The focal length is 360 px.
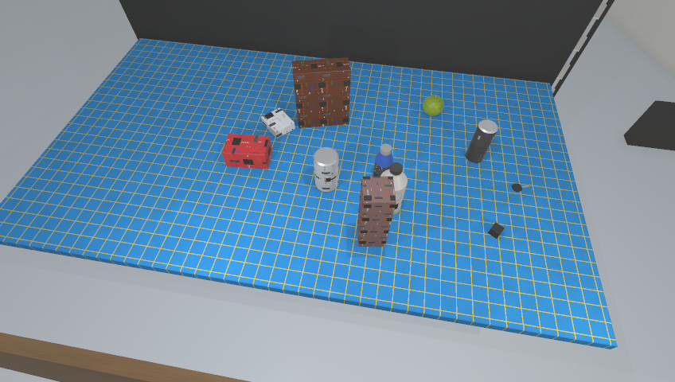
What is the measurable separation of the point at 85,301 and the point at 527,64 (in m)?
2.108

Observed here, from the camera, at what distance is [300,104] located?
3.595ft

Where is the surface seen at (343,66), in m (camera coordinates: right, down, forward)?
(0.017, -0.350, 1.026)

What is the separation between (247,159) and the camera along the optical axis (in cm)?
104.5

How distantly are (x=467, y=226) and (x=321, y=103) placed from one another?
0.549m

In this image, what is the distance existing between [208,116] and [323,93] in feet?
1.335

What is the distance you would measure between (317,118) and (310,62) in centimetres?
18.0

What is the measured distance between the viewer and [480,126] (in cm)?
99.7

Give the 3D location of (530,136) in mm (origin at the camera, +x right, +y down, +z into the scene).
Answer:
(614, -173, 1160)

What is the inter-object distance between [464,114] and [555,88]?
1.609 meters

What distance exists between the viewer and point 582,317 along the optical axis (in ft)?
2.732

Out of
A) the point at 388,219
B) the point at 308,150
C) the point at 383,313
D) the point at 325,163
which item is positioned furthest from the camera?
the point at 383,313

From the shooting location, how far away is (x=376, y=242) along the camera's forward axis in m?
0.912

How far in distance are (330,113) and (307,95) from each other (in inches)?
3.98

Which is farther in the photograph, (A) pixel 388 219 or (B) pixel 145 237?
(B) pixel 145 237

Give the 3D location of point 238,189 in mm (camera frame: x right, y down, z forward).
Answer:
(-281, -6, 1035)

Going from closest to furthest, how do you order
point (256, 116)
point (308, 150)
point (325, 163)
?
1. point (325, 163)
2. point (308, 150)
3. point (256, 116)

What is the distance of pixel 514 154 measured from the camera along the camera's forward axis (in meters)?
1.115

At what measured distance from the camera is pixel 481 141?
101.7 cm

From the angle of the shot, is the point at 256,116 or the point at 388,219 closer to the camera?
the point at 388,219

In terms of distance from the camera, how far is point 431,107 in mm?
1167

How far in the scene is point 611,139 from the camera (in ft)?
7.580

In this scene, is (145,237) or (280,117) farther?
(280,117)
